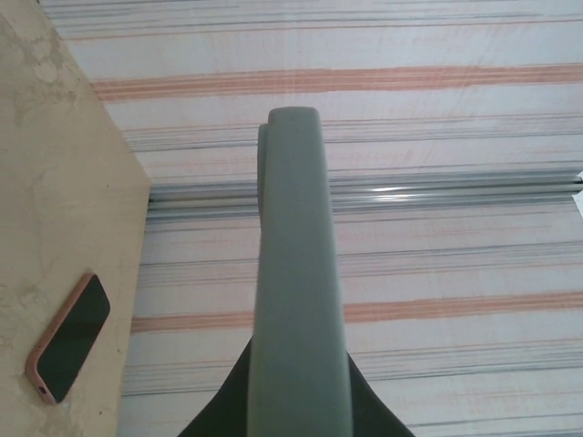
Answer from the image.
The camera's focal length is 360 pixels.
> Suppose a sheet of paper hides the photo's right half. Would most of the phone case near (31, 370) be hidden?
no
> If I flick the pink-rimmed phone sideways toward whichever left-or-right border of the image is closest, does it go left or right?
left
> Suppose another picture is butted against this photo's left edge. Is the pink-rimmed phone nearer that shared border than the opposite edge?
yes
